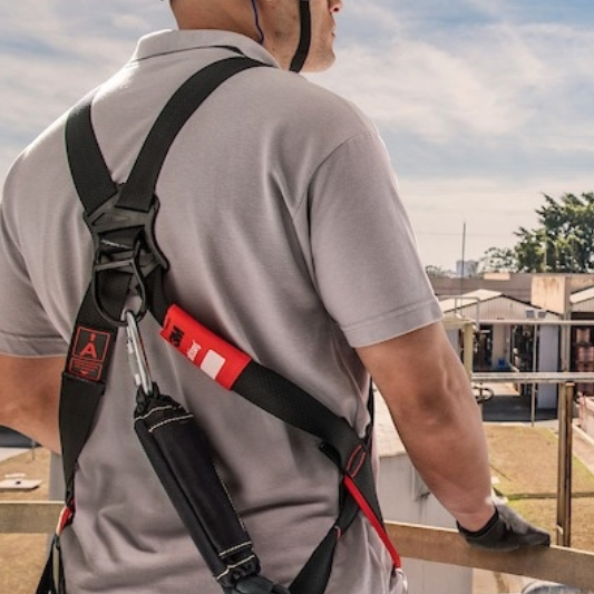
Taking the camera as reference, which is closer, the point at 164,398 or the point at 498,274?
the point at 164,398

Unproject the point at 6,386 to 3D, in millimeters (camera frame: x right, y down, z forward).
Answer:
(-518, 156, 1677)

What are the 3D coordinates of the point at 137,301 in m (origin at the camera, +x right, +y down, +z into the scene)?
(-0.22, 0.00, 1.25)

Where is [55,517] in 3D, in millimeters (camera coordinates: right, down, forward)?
(-526, 481, 2070)

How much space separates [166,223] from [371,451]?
0.48 metres

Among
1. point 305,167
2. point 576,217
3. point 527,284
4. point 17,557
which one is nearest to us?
point 305,167

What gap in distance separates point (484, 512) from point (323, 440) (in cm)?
40

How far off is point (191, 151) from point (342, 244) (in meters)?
0.24

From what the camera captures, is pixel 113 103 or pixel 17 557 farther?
pixel 17 557

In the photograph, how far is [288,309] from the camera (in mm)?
1229

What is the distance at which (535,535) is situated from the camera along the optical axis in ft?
5.31

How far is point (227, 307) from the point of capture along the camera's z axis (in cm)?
123

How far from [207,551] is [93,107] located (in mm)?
646

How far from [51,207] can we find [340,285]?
475 millimetres

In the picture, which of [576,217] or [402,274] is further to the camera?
[576,217]

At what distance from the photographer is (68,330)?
144 centimetres

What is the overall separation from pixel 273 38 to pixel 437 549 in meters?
1.04

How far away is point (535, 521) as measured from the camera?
14525 mm

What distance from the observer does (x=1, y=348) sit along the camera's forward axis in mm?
1629

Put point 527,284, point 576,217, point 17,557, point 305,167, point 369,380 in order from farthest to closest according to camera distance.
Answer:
1. point 576,217
2. point 527,284
3. point 17,557
4. point 369,380
5. point 305,167

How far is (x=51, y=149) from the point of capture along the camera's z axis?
138 cm

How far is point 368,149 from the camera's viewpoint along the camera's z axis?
117cm

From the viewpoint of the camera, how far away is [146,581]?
4.34 ft
